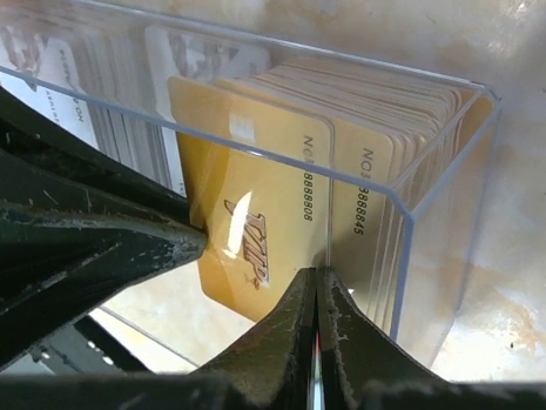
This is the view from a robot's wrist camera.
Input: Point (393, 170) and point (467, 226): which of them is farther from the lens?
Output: Point (467, 226).
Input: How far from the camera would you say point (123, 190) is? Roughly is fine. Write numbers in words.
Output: Sixteen centimetres.
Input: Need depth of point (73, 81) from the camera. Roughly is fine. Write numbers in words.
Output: Eighteen centimetres.
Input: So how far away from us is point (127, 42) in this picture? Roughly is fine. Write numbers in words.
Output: Eighteen centimetres.
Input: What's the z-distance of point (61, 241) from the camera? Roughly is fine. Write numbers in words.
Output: Thirteen centimetres.
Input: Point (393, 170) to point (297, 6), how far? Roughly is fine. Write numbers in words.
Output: Seven centimetres.
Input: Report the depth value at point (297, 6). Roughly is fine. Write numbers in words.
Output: Fifteen centimetres.
